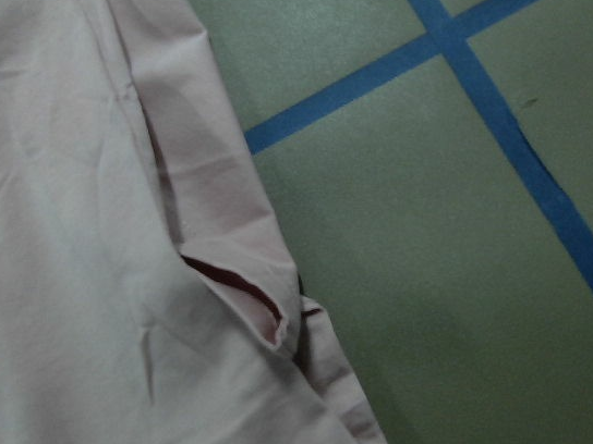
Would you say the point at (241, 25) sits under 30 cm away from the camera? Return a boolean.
true
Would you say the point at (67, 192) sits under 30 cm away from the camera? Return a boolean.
true
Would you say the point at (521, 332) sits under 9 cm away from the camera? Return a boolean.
false
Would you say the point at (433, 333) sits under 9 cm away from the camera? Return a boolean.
false
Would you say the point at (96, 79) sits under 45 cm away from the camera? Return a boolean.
true
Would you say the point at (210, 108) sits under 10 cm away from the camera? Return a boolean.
false
